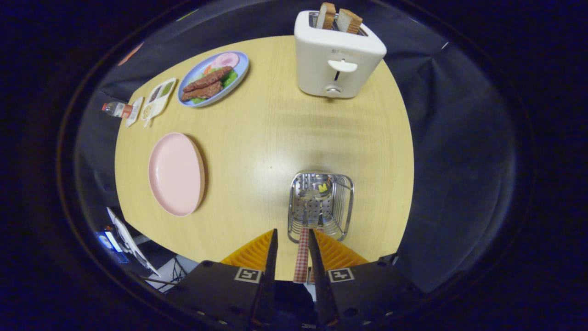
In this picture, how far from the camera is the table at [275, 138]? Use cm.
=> 27.0 centimetres
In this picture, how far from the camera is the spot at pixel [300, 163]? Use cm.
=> 26.9 centimetres
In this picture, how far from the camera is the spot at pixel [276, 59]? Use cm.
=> 26.5 centimetres
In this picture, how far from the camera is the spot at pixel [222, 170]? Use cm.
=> 27.2 centimetres
